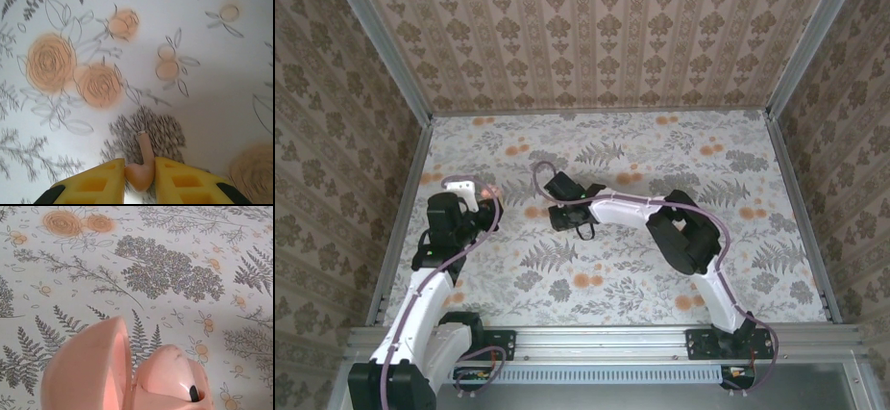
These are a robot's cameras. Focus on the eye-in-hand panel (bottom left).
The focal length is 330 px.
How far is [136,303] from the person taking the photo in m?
0.336

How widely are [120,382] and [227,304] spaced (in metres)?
0.316

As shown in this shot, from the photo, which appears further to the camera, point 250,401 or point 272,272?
point 272,272

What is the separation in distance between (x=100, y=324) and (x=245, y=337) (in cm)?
29.6

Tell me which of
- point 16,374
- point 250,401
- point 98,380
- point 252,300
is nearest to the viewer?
point 98,380

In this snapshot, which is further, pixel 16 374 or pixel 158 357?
pixel 16 374

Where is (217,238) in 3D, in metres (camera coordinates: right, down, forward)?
(0.108, -0.091, 0.443)

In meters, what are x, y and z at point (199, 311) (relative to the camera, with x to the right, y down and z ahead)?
(0.067, 0.004, 0.355)

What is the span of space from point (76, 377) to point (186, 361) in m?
0.032

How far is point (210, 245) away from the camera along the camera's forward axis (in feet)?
1.406

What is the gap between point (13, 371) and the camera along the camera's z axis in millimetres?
261

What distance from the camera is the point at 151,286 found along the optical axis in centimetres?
35.6

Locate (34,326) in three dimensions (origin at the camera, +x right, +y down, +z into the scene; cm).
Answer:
(-8.5, 1.6, 29.0)

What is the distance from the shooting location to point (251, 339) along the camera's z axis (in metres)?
0.351

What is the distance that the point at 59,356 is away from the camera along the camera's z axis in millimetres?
73

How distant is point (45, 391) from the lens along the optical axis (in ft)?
0.222

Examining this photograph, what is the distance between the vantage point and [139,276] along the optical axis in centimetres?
36.0

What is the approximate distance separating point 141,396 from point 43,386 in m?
0.024

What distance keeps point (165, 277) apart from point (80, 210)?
12.4 cm

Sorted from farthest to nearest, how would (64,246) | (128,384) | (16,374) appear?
(64,246)
(16,374)
(128,384)

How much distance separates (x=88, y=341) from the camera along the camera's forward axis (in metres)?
0.077

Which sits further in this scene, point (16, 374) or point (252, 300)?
point (252, 300)

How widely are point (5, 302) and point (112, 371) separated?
249 mm
